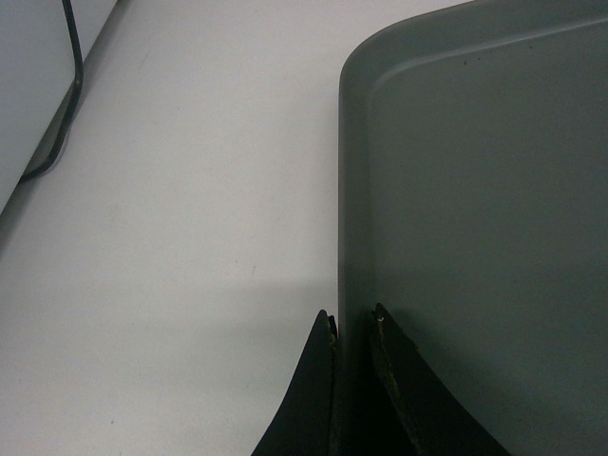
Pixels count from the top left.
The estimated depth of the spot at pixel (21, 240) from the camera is 21.0 cm.
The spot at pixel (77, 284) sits 17.8 cm from the camera.
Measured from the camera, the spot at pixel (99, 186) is 21.4 cm away.
